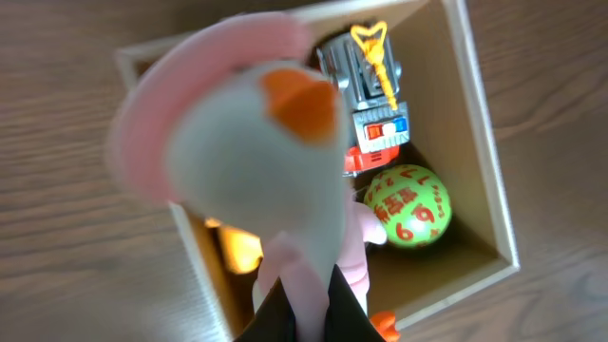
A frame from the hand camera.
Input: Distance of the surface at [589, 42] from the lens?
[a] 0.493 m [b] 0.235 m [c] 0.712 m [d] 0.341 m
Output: d
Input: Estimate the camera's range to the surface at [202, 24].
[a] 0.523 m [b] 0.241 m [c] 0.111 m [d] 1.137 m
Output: b
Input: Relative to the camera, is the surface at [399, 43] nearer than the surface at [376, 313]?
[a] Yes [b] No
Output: b
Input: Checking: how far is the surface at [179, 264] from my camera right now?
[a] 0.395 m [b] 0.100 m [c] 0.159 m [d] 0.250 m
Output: d
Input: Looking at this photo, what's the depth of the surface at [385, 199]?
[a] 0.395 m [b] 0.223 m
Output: b
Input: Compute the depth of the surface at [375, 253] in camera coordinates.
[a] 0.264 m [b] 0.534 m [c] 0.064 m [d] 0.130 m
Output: a
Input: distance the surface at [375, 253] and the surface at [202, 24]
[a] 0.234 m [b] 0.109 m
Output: a
